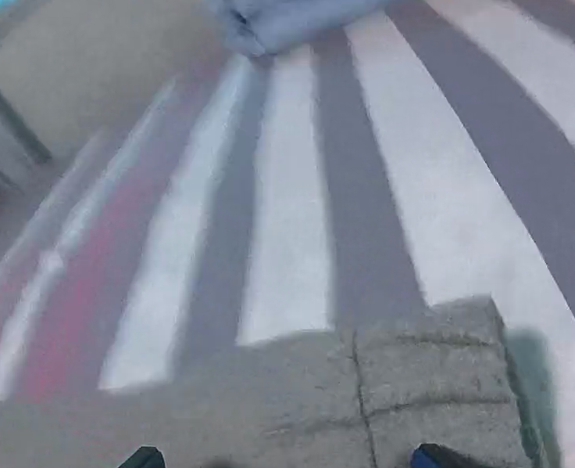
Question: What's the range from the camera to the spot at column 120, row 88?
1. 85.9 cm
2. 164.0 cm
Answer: 2. 164.0 cm

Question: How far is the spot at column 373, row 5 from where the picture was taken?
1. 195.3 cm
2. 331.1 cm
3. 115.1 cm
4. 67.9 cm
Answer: 4. 67.9 cm

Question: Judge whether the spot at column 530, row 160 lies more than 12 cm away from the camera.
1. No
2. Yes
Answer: 2. Yes

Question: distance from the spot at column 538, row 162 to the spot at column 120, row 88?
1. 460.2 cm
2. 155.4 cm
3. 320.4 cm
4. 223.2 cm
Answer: 2. 155.4 cm

